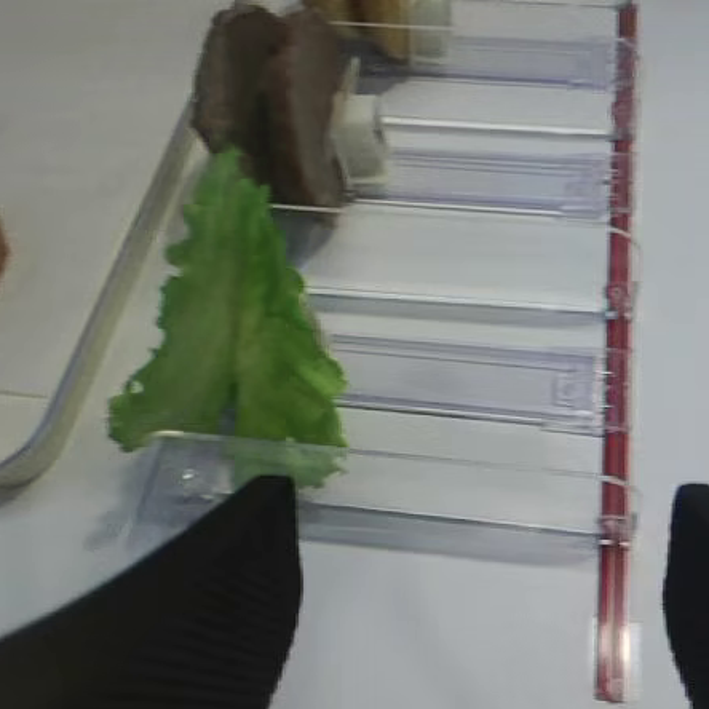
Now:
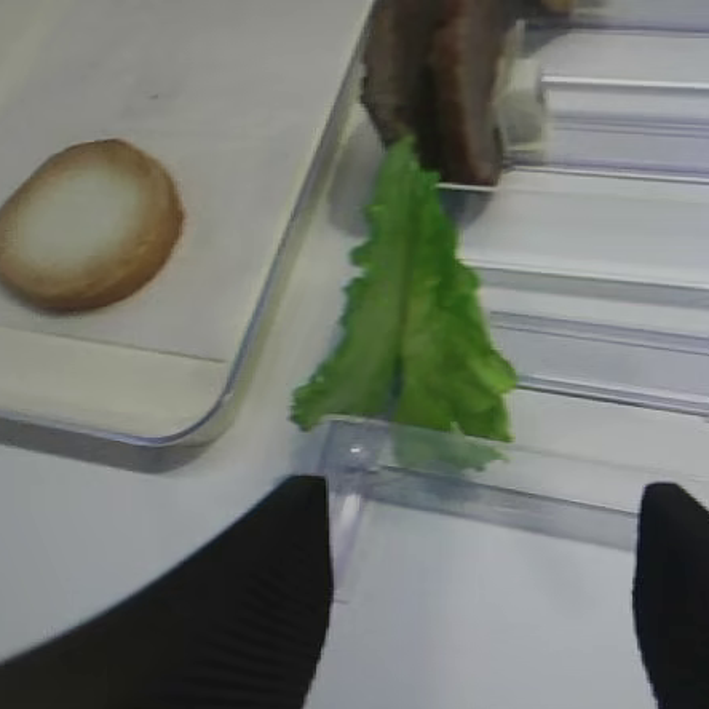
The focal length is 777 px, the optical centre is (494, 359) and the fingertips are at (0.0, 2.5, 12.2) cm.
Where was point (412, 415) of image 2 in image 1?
[246, 432]
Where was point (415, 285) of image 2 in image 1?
[245, 296]
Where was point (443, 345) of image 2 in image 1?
[273, 354]
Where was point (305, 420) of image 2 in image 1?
[127, 438]
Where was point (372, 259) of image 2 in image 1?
[194, 261]
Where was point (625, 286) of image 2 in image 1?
[464, 308]
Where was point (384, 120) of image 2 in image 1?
[215, 141]
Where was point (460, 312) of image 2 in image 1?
[288, 315]
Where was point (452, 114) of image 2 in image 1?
[285, 137]
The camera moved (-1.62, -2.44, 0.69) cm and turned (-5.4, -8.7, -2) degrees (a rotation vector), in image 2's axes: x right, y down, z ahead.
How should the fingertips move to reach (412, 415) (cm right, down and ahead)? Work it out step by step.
Same point in image 1: (246, 432)
Lens distortion: small
Corrected for the turn = (246, 432) rotated by (5.4, 8.7, 2) degrees = (371, 351)
Parallax in y = 351 − 415 = -64 px
Pixels from centre = 351 − 359 = -8 px
Depth = (focal length × move down − pixels from centre × move ahead) / parallax = (777 × (-2.44) − (-8) × 0.69) / (-64) = (-1895.88 − (-5.52)) / (-64) = -1890.36 / (-64) = 29.5 cm
Right of the camera = (x − centre x) × depth / focal length = (412 − 494) × 29.5 / 777 = -3.1 cm
Down from the camera = (y − centre y) × depth / focal length = (415 − 359) × 29.5 / 777 = 2.1 cm
Offset = (right, down, depth) − fingertips = (-3.1, 2.1, 29.5) − (0.0, 2.5, 12.2) = (-3.1, -0.4, 17.3) cm
If I closed now, would that point be between the fingertips? no
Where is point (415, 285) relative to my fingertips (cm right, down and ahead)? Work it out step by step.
Same point in image 1: (245, 296)
Lens distortion: small
Corrected for the turn = (245, 296) rotated by (5.4, 8.7, 2) degrees = (371, 219)
Parallax in y = 219 − 285 = -66 px
Pixels from centre = 219 − 359 = -140 px
Depth = (focal length × move down − pixels from centre × move ahead) / parallax = (777 × (-2.44) − (-140) × 0.69) / (-66) = (-1895.88 − (-96.6)) / (-66) = -1799.28 / (-66) = 27.3 cm
Right of the camera = (x − centre x) × depth / focal length = (415 − 494) × 27.3 / 777 = -2.8 cm
Down from the camera = (y − centre y) × depth / focal length = (285 − 359) × 27.3 / 777 = -2.6 cm
Offset = (right, down, depth) − fingertips = (-2.8, -2.6, 27.3) − (0.0, 2.5, 12.2) = (-2.8, -5.1, 15.1) cm
If I closed now, would that point be between the fingertips? no
